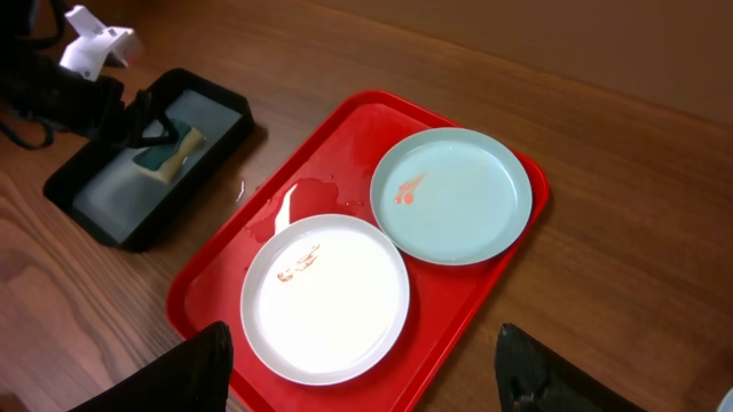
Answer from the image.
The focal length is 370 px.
Compute the distance between the fingertips and the white plate seen at (326, 285). No need to be exact.
Answer: Roughly 33 cm.
tcp to the red tray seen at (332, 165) along the approach axis, how far
No need to be exact.
Answer: Roughly 40 cm.
how much to nudge the hand left or right for the red tray
No need to be exact.
Answer: Left 4 cm.
